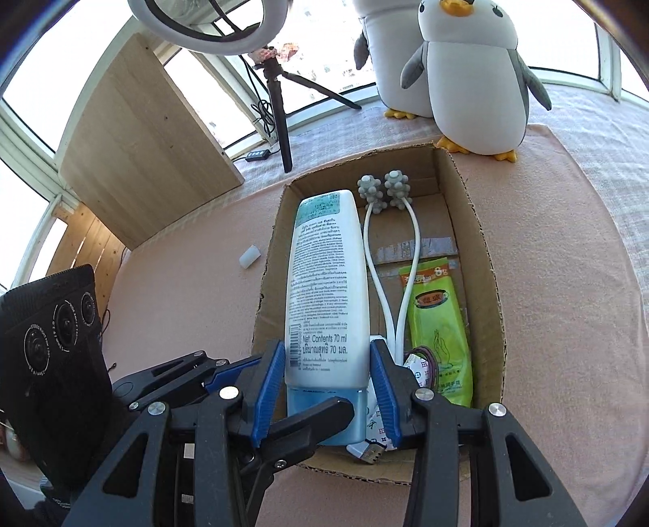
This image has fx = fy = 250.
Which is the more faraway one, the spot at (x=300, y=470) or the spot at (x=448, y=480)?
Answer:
The spot at (x=300, y=470) is the more distant one.
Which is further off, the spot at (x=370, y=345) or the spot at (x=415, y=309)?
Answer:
That's the spot at (x=415, y=309).
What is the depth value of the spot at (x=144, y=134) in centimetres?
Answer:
33.5 centimetres from the camera.
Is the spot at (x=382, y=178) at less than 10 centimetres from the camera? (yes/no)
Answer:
No
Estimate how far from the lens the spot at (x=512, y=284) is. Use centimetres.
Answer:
I'd say 17.2 centimetres.
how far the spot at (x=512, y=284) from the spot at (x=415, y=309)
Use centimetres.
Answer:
Looks like 9.3 centimetres.
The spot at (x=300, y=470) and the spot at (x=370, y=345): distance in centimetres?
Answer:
My estimate is 16.6 centimetres.
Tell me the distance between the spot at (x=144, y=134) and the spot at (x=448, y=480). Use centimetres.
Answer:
roughly 59.7 centimetres
